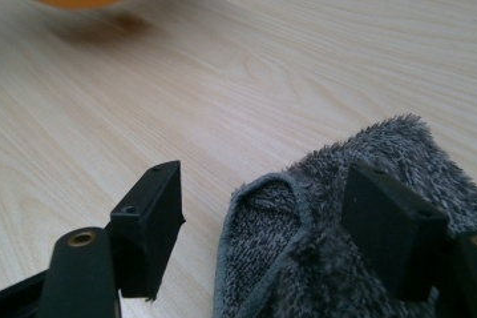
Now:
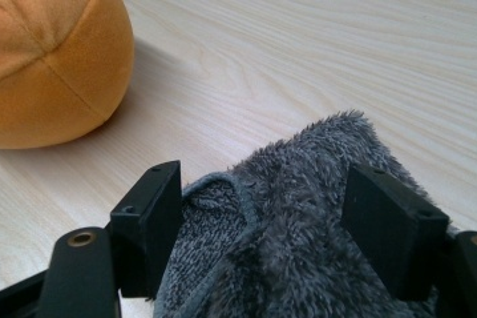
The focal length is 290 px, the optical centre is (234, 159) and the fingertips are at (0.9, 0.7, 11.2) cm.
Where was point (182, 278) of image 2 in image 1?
[239, 276]
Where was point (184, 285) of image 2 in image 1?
[241, 282]
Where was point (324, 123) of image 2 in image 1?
[380, 126]
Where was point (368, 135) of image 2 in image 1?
[426, 139]
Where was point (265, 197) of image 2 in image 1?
[320, 199]
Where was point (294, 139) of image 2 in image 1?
[349, 142]
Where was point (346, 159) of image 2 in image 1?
[404, 162]
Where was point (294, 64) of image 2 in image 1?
[339, 69]
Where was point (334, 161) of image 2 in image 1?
[392, 164]
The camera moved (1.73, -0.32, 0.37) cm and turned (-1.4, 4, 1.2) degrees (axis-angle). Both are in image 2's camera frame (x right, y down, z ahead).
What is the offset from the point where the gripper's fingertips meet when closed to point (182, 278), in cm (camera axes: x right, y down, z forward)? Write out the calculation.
Same point in image 1: (239, 276)
Lens distortion: small
Without the rotation = (239, 276) rotated by (1.4, -4, -1.2) degrees = (221, 268)
Parallax in x = 221 - 182 = 39 px
Pixels from centre = 221 - 234 = -13 px
Depth = (focal length × move right - pixels from centre × move ahead) / parallax = (290 × 1.73 - (-13) × 0.37) / 39 = (501.7 - (-4.81)) / 39 = 506.51 / 39 = 13.0 cm
Right of the camera = (x - centre x) × depth / focal length = (182 - 234) × 13.0 / 290 = -2.3 cm
Down from the camera = (y - centre y) × depth / focal length = (278 - 159) × 13.0 / 290 = 5.3 cm
From the fingertips = (right, down, depth) - fingertips = (-2.3, 5.3, 13.0) - (0.9, 0.7, 11.2) = (-3.2, 4.6, 1.8) cm
Would closing now pinch that exact spot? no
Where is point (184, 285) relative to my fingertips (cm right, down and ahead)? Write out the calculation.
Same point in image 1: (241, 282)
Lens distortion: small
Without the rotation = (241, 282) rotated by (1.4, -4, -1.2) degrees = (223, 274)
Parallax in x = 223 - 184 = 39 px
Pixels from centre = 223 - 234 = -11 px
Depth = (focal length × move right - pixels from centre × move ahead) / parallax = (290 × 1.73 - (-11) × 0.37) / 39 = (501.7 - (-4.07)) / 39 = 505.77 / 39 = 13.0 cm
Right of the camera = (x - centre x) × depth / focal length = (184 - 234) × 13.0 / 290 = -2.2 cm
Down from the camera = (y - centre y) × depth / focal length = (285 - 159) × 13.0 / 290 = 5.6 cm
From the fingertips = (right, down, depth) - fingertips = (-2.2, 5.6, 13.0) - (0.9, 0.7, 11.2) = (-3.1, 4.9, 1.8) cm
Would closing now pinch that exact spot? no
